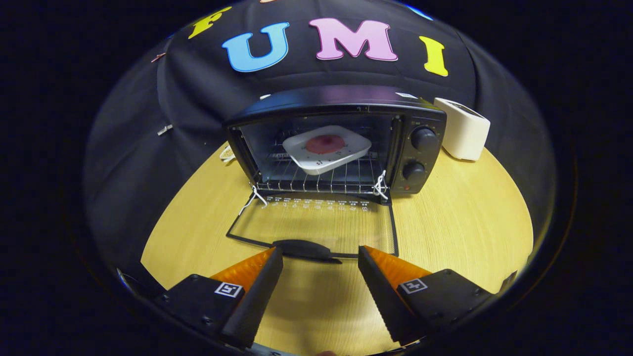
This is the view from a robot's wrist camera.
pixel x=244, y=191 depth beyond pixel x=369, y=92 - 13.3 cm
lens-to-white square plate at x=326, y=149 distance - 29.0 cm
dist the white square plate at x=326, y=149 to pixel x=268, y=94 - 54.8 cm
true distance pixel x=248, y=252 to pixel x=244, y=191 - 17.2 cm
